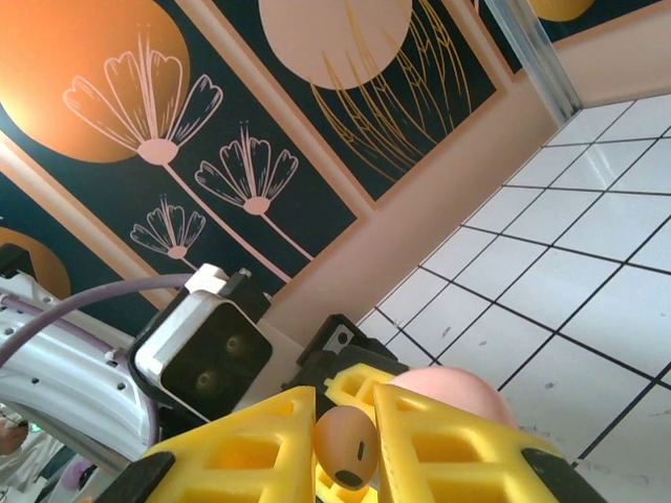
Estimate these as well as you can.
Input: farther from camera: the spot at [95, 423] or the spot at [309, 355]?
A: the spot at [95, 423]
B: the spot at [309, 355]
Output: A
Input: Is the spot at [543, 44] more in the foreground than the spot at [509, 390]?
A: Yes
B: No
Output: B
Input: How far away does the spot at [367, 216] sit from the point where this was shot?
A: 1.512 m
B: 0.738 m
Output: B
